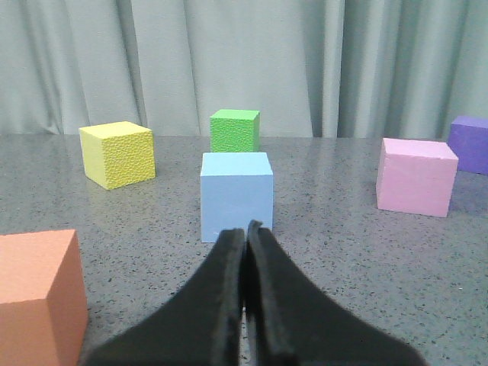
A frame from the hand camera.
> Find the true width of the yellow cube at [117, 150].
about 0.083 m
